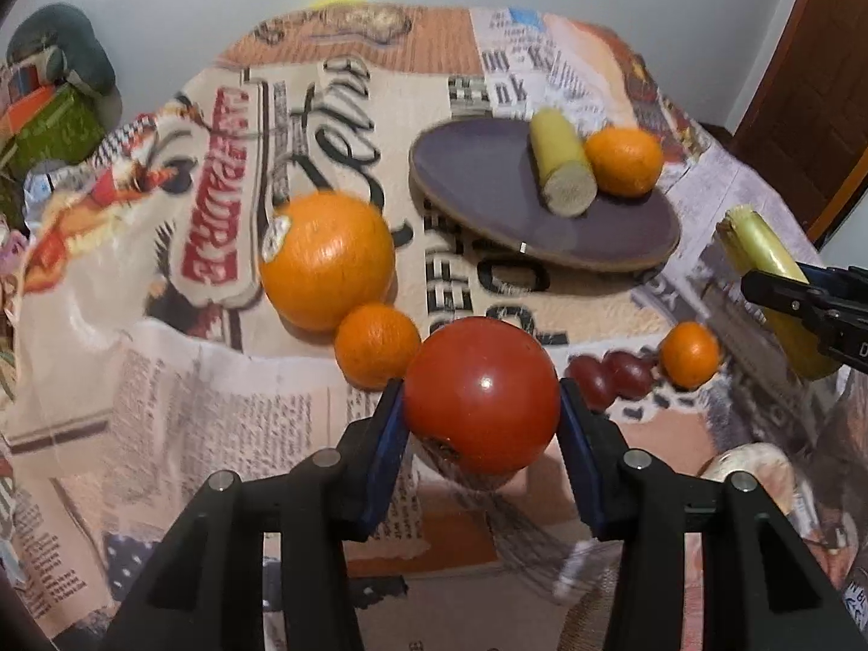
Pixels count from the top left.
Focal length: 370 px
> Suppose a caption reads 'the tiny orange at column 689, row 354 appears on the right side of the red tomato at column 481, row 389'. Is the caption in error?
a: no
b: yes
a
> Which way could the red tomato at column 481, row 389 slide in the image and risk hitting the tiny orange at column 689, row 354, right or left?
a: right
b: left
a
